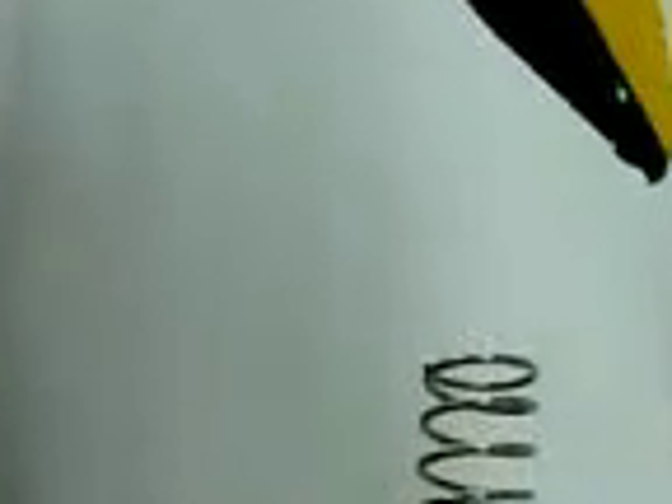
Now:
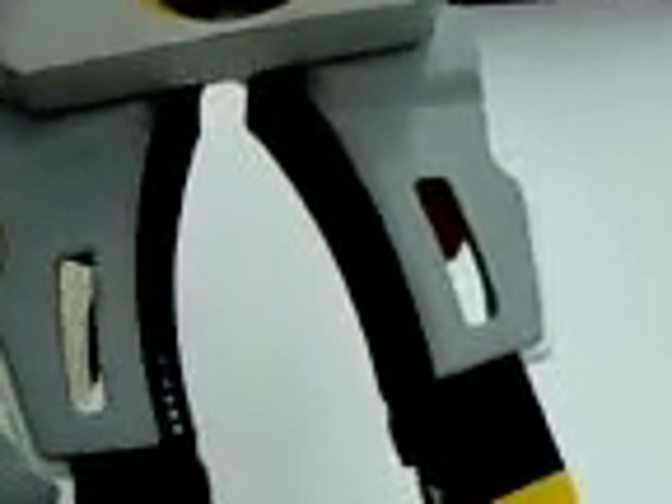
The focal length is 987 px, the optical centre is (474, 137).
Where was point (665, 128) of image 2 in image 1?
out of view
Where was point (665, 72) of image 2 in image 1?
out of view
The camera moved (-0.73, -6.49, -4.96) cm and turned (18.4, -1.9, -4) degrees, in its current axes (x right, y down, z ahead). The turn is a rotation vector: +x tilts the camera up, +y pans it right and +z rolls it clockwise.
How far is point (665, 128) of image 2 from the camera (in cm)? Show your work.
Match in image 1: out of view, so can't triangulate
Depth: about 53.7 cm
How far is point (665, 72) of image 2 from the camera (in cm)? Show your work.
Match in image 1: out of view, so can't triangulate
Depth: about 58.4 cm
